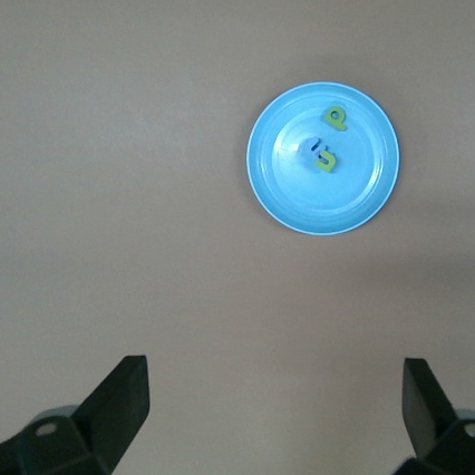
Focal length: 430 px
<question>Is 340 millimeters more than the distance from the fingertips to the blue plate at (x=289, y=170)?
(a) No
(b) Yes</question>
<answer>(a) No</answer>
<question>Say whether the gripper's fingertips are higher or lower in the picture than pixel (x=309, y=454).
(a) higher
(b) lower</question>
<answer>(a) higher</answer>
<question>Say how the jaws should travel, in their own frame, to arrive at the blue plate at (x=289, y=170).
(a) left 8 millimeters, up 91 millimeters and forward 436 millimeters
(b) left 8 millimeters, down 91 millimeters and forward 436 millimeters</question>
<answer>(a) left 8 millimeters, up 91 millimeters and forward 436 millimeters</answer>
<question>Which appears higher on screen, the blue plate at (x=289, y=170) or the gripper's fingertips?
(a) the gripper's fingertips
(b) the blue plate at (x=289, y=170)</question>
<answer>(b) the blue plate at (x=289, y=170)</answer>
